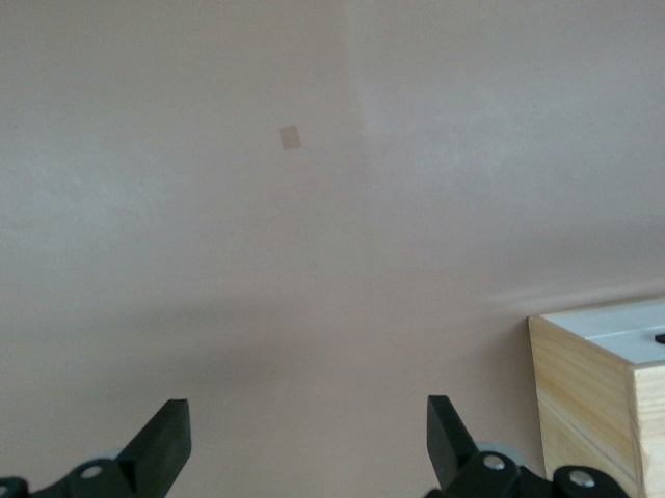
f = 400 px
### Are the camera and the surface at (x=399, y=216) separated by more than 1000 millimeters?
nope

### Are the camera and the surface at (x=76, y=44) separated by more than 1000 millimeters?
nope

### Are the camera and the surface at (x=591, y=238) separated by more than 1000 millimeters?
nope

### Are the camera and the surface at (x=102, y=224) separated by more than 380 millimeters?
yep

### Are the camera and the surface at (x=563, y=447) separated by more than 1300 millimeters?
nope

### Are the camera and the surface at (x=25, y=271) separated by more than 400 millimeters?
yep

### For this image, determine the depth of the surface at (x=113, y=160). Answer in a sentence.
It's 548 millimeters away.

### What is the true 3D distance from the surface at (x=563, y=447) to the surface at (x=25, y=271)? Tell me briefly.
Around 765 millimeters, point to point.

